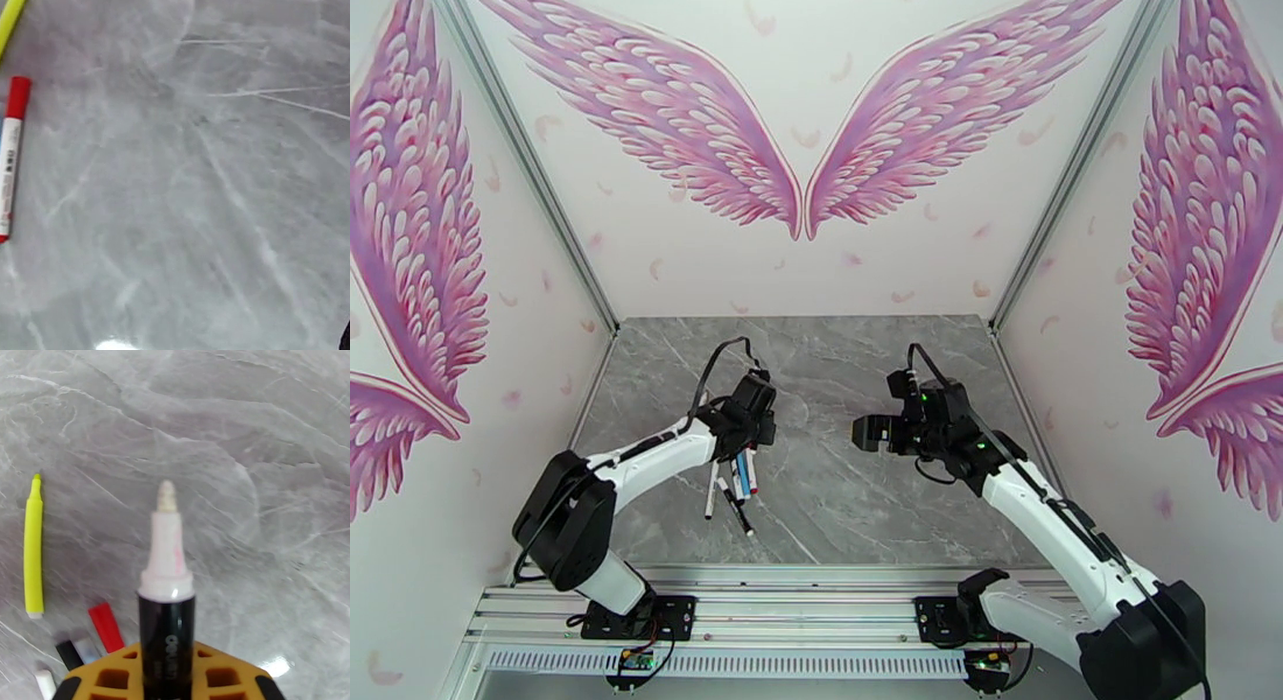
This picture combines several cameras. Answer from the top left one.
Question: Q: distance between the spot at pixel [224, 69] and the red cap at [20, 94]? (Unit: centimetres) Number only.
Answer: 18.2

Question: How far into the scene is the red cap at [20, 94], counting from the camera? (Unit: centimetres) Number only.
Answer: 36.5

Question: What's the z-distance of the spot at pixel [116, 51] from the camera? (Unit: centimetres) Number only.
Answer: 33.7

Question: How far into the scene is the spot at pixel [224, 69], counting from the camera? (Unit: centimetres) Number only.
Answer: 29.3

